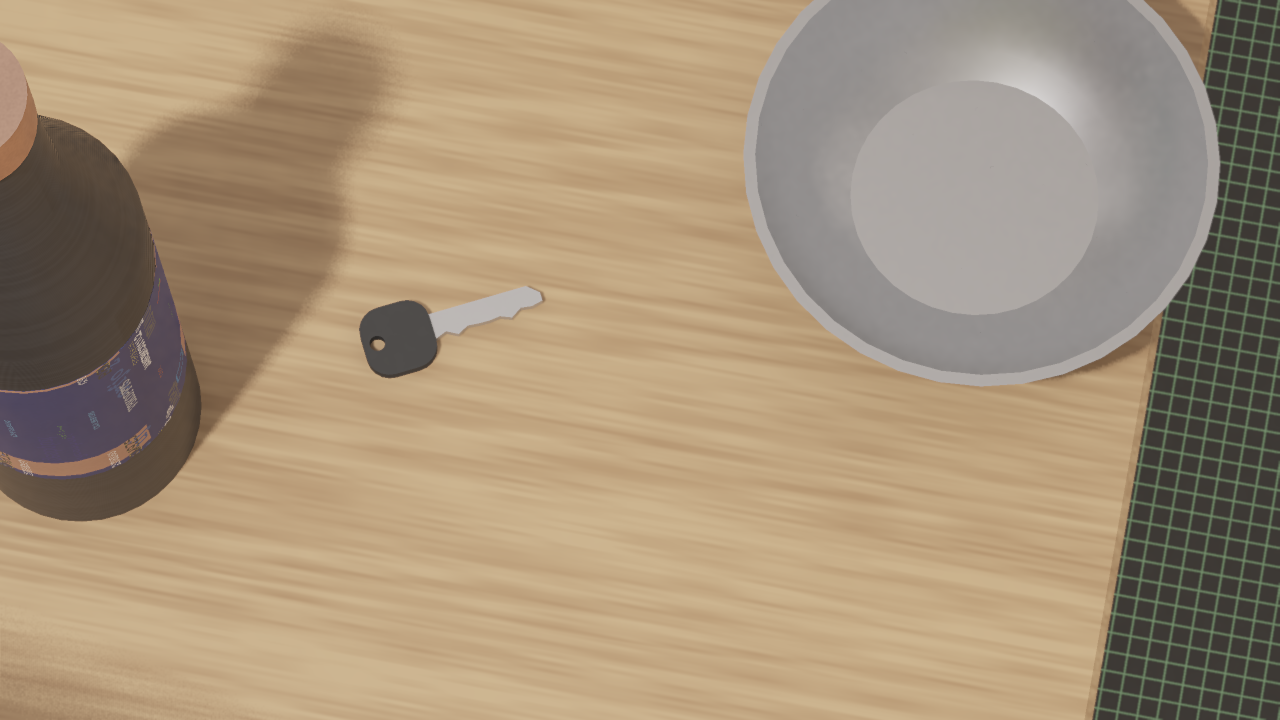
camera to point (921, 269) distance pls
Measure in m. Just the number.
1.24

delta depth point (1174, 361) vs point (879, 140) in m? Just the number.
0.87

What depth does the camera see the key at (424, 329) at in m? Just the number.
1.24

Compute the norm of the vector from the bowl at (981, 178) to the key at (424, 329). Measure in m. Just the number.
0.15

